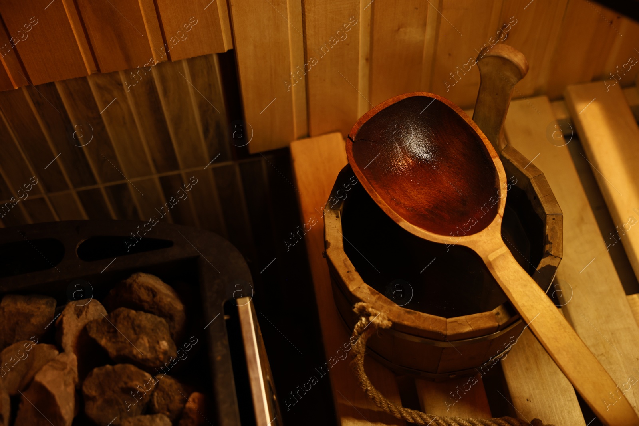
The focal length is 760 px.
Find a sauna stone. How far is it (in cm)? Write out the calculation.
Position in the image: (134, 338)
Edges: (87, 323), (175, 352)
Size in the image = sqrt((175 - 87)**2 + (352 - 323)**2) = 93 px
Actual size ~ 8.9 cm
Distance = focal length * actual size / size in the image = 760 * 8.9 / 93 = 72.7 cm
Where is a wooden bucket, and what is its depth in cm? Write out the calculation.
Position in the image: (437, 276)
Edges: (334, 293), (560, 256)
Size in the image = sqrt((560 - 334)**2 + (293 - 256)**2) = 229 px
Actual size ~ 25.5 cm
Distance = focal length * actual size / size in the image = 760 * 25.5 / 229 = 84.6 cm
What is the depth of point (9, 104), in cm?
90.7
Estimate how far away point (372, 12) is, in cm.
92.2
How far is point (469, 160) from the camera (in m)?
0.860
